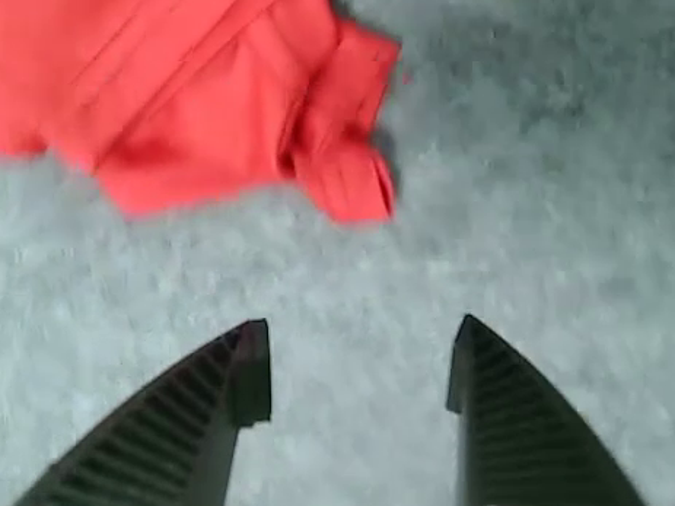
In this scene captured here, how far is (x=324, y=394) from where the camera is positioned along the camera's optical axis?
21.5 centimetres

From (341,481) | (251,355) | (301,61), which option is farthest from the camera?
(341,481)

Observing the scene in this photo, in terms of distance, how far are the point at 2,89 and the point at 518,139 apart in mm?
139

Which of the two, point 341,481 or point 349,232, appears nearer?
point 349,232

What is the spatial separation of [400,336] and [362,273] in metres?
0.023

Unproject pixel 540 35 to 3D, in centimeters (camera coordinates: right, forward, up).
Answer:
(5.5, 18.0, 5.9)

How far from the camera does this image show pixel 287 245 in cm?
20.4

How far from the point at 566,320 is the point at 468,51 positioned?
8.3 centimetres

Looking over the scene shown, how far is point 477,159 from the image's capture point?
19.0cm

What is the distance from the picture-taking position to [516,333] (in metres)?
0.201

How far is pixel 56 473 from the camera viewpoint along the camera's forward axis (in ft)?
0.292

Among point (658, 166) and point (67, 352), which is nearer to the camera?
point (658, 166)

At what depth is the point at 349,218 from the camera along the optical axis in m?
0.192

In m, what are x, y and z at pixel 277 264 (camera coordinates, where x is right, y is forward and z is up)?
(-0.019, 0.206, -0.004)

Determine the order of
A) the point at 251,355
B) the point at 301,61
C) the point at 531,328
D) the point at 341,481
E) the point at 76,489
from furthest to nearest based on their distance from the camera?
1. the point at 341,481
2. the point at 531,328
3. the point at 301,61
4. the point at 251,355
5. the point at 76,489

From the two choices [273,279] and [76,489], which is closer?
[76,489]

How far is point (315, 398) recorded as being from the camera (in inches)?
8.51

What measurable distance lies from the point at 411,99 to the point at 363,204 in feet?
0.109

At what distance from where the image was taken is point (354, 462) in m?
0.220

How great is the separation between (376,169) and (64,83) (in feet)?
0.282

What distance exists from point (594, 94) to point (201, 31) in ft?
0.351

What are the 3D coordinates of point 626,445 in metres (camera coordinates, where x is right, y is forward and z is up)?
(0.087, 0.206, -0.058)

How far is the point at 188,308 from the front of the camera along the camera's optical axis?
0.214 meters
